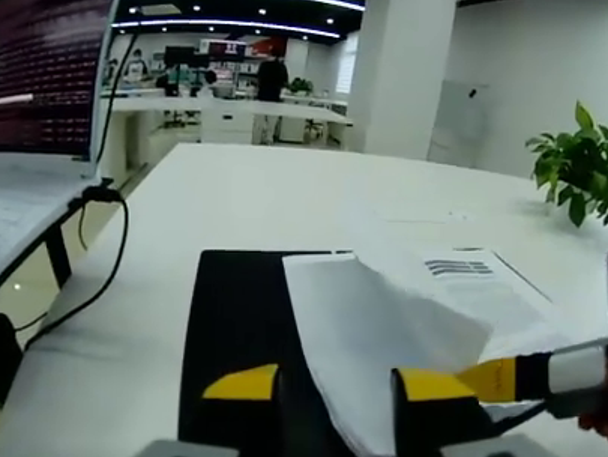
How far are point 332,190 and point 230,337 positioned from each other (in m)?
0.484

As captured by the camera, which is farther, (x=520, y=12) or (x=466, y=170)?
(x=520, y=12)

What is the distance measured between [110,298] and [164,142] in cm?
432.4

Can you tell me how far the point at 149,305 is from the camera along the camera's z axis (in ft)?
0.997

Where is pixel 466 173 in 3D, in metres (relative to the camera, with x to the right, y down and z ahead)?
(0.651, -0.223, 1.145)

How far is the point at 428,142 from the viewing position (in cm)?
300.2

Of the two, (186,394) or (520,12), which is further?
(520,12)

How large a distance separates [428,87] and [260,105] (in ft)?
5.342

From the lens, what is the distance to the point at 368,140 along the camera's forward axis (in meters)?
2.819

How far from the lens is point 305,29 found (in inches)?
233.80

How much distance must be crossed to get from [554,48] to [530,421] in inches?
130.32

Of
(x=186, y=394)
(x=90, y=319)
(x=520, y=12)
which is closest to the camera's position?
(x=186, y=394)

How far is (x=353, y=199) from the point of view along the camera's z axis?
0.675 meters

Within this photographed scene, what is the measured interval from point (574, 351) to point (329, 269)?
31.6 centimetres

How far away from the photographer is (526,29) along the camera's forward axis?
2.184 m

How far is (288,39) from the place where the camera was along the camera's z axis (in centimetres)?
608.7

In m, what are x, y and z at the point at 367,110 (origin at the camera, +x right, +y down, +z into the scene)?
(0.572, -1.102, 2.764)

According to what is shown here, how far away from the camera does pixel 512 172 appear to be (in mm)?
2589

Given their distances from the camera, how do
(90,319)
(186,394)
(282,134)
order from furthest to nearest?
(282,134), (90,319), (186,394)

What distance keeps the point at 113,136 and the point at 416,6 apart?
2.898 m

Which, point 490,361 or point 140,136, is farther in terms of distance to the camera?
point 140,136

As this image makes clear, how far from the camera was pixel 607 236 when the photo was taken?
0.701m

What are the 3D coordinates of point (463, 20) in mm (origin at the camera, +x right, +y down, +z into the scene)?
(2024, -2775, 3120)
